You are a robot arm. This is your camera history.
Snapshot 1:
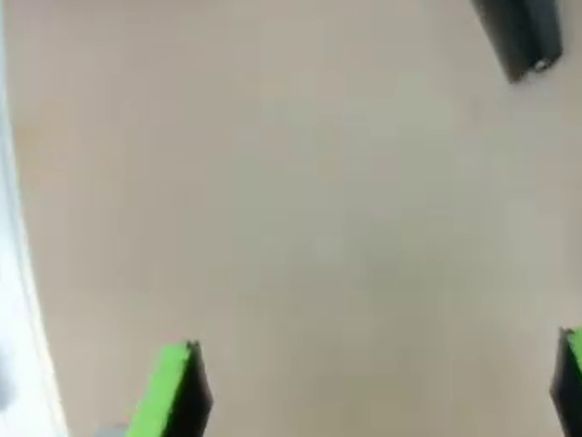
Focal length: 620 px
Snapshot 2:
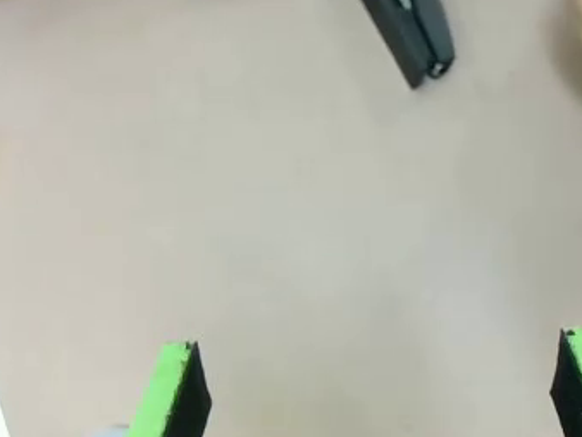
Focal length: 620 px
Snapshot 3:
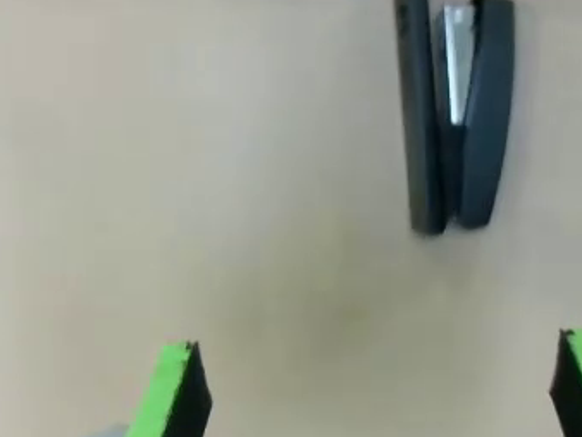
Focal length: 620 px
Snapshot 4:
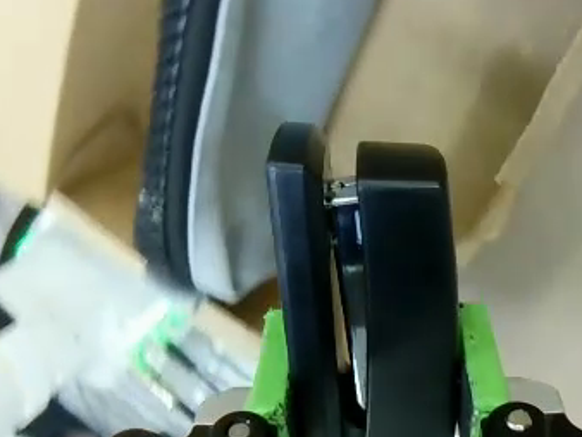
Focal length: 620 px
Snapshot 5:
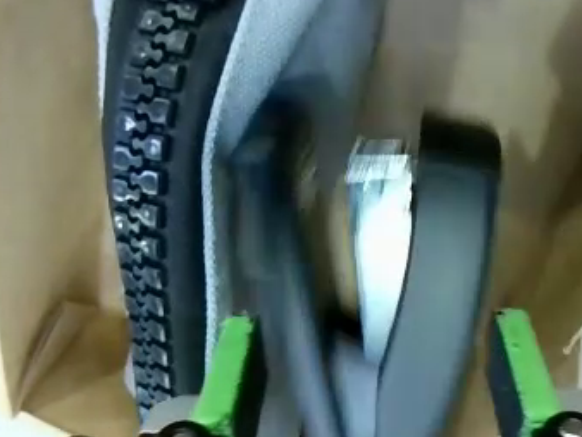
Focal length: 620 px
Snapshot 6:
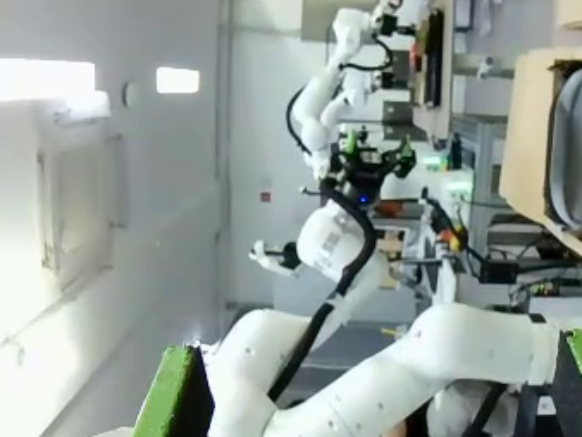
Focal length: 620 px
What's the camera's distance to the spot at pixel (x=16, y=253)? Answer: About 2.480 meters
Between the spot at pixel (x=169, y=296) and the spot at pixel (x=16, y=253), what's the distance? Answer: About 2.177 meters
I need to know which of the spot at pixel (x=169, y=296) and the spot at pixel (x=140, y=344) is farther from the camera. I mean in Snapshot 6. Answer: The spot at pixel (x=169, y=296)
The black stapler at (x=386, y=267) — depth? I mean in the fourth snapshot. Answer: About 0.117 meters
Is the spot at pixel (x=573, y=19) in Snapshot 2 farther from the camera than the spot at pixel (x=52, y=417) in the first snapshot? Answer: No
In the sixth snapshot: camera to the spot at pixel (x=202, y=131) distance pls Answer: About 5.320 meters
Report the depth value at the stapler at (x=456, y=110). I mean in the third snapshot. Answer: About 0.282 meters
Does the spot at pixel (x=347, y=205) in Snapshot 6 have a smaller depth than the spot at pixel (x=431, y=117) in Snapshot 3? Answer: No
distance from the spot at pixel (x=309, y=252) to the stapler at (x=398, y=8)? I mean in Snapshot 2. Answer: About 0.189 meters
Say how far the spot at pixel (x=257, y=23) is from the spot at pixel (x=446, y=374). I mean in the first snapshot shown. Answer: About 0.265 meters
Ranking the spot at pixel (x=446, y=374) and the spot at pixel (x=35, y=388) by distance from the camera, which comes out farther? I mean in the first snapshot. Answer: The spot at pixel (x=35, y=388)
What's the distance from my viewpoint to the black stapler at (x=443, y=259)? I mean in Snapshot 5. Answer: About 0.154 meters
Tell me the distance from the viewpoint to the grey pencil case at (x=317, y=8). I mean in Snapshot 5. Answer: About 0.147 meters
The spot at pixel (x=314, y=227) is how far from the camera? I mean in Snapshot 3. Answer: About 0.312 meters
